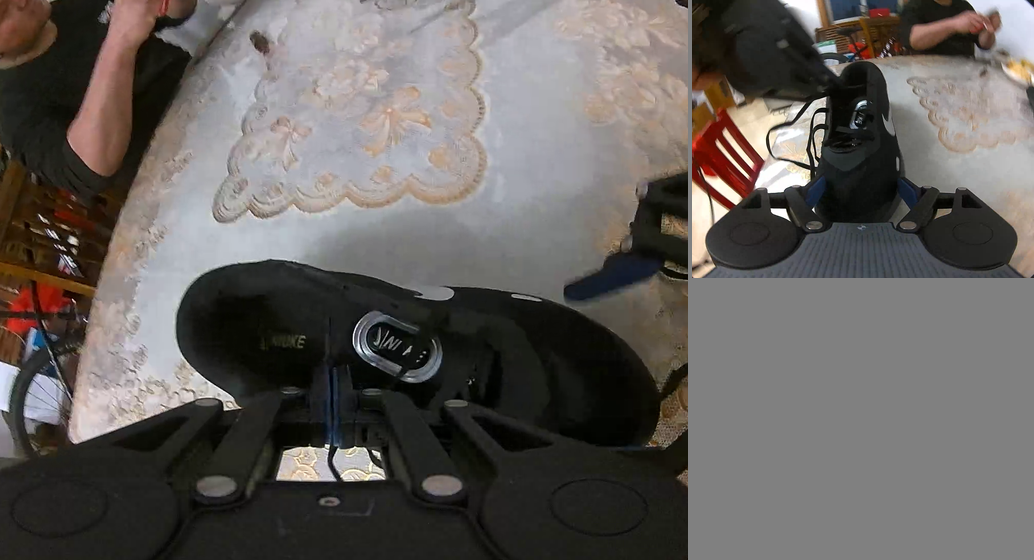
Prompt: Work out how far the patterned tablecloth at (372,110) is from the camera's viewpoint.
Response: Estimated at 13.0 inches.

Prompt: Give the depth of the person at (63,84) relative to the camera.
Response: It's roughly 18.3 inches from the lens.

Prompt: Work out how much farther pixel (333,79) lies from the camera than pixel (295,251) does.
Response: 2.3 inches, approximately.

Prompt: Depth reading at pixel (413,132)?
Response: 11.7 inches.

Prompt: What distance is there between the person at (63,84) and the patterned tablecloth at (372,110)?
Response: It comes to 22.1 inches.

Prompt: how far pixel (119,459) from pixel (151,300)
Response: 15.0 inches or so.

